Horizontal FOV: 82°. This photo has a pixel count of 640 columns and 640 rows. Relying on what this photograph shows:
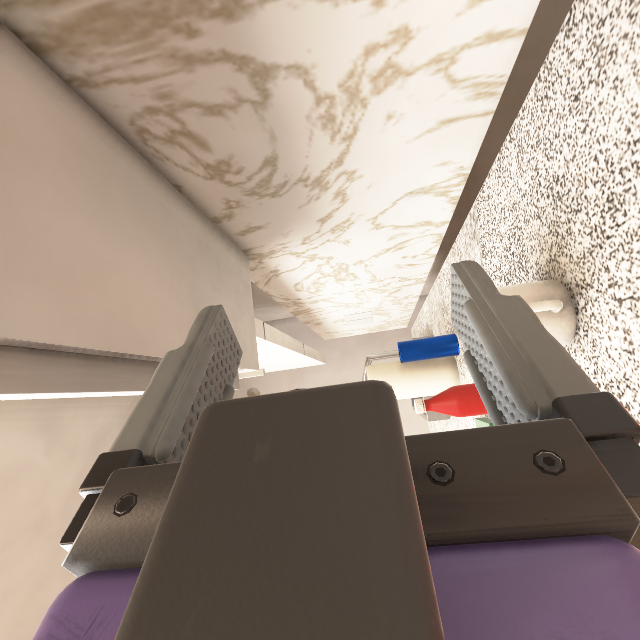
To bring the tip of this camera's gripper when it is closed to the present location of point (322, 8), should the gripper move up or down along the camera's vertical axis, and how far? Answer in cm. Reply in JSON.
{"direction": "up", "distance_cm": 29.0}

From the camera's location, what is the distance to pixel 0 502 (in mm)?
1476

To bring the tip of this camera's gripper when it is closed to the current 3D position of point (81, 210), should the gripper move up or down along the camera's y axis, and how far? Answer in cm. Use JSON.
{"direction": "up", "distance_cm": 10.9}

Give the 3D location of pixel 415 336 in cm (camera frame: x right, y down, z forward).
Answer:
(56.6, 9.8, 216.4)

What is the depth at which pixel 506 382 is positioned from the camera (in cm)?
9.2

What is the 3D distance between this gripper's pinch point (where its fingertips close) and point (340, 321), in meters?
1.733

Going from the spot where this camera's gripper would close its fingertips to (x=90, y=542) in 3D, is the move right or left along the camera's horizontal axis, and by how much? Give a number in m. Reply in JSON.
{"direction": "left", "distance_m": 0.050}

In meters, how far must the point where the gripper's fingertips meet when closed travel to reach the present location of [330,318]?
1.621

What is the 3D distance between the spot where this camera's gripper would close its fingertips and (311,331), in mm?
3089

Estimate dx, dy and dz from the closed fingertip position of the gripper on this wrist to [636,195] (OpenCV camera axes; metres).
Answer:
(0.260, -0.102, 0.151)

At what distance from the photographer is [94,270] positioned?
38.1 cm

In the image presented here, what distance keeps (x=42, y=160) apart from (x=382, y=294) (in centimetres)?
122.0

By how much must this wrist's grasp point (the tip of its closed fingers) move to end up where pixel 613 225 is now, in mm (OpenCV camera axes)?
(268, -85, 185)

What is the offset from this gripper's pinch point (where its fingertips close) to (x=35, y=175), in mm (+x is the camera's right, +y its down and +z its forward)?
(-263, -126, 170)

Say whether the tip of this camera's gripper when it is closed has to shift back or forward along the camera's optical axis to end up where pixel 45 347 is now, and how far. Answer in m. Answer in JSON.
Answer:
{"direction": "forward", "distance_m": 0.169}

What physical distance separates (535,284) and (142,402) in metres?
0.475

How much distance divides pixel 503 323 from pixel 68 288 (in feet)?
1.234

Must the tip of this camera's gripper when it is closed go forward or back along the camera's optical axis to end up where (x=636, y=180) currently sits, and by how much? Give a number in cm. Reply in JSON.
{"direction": "forward", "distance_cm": 14.8}

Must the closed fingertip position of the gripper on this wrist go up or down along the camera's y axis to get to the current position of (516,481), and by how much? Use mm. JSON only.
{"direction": "down", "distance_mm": 30}

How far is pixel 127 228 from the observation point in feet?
1.466
